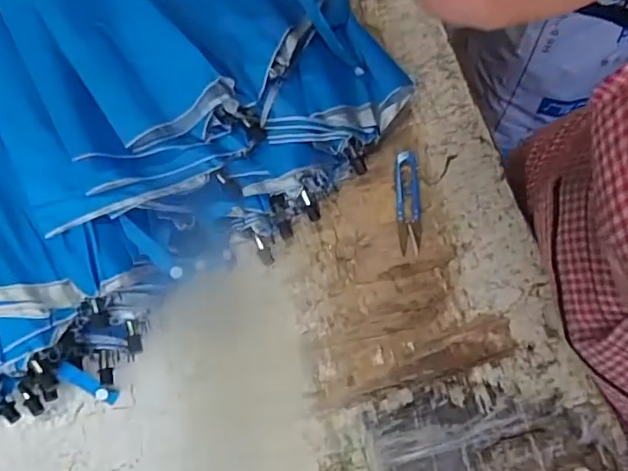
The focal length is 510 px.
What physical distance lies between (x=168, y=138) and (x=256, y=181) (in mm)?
95

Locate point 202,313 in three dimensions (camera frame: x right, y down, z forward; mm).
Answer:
(-114, 81, 520)

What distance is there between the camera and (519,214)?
0.549 m

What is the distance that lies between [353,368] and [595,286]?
23.8cm

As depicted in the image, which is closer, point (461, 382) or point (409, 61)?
point (461, 382)

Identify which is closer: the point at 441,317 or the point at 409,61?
the point at 441,317

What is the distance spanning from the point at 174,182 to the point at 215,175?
0.042 metres

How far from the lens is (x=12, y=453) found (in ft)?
1.668

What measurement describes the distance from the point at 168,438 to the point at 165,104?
336 mm

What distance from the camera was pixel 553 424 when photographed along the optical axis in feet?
1.559

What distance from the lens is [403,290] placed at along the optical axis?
1.745ft

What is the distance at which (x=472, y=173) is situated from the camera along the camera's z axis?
564mm

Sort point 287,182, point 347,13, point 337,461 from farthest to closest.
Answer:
point 347,13 > point 287,182 > point 337,461

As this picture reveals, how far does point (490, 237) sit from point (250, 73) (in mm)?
307

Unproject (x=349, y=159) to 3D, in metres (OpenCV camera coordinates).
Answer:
(0.040, -0.083, 0.566)

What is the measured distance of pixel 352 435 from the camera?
49.0cm

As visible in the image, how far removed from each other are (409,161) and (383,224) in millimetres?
78

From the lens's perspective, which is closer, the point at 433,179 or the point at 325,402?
the point at 325,402

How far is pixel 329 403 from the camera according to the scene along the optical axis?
19.71 inches

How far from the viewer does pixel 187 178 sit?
1.708 feet

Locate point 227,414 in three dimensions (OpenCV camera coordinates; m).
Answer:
(-0.087, 0.182, 0.507)

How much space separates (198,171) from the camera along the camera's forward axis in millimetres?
523

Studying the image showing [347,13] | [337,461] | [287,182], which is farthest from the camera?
[347,13]
